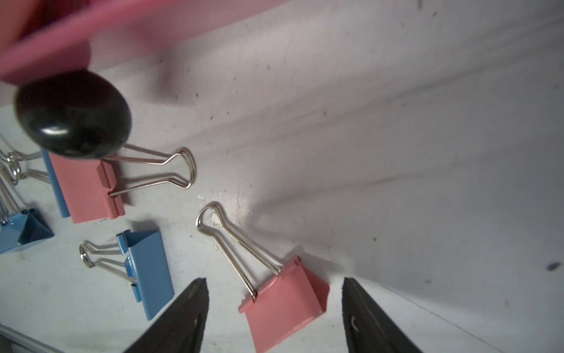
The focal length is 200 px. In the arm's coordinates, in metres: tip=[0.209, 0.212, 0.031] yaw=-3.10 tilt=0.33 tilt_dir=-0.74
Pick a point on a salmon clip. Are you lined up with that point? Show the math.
Salmon clip: at (283, 302)
Where the gripper would land: (280, 276)
Gap right in the image: about 0.003 m
Gap up in the image: about -0.011 m
Image right, in the arm's axes = (cos(yaw), sin(yaw)) = (cos(-3.10), sin(-3.10)) = (-0.999, -0.042)
Image up, in the arm's axes = (-sin(yaw), cos(yaw)) = (0.042, -0.999)
Move = gap right * image right + gap up * image up = 0.003 * (-0.999, -0.042) + (-0.011) * (0.042, -0.999) = (-0.003, 0.011) m
New position = tip + move = (0.209, 0.212) + (-0.003, 0.011) = (0.206, 0.223) m
Length of the move = sqrt((-0.003)^2 + 0.011^2) = 0.011 m
Lined up (within 0.02 m)? 0.011 < 0.02, so yes
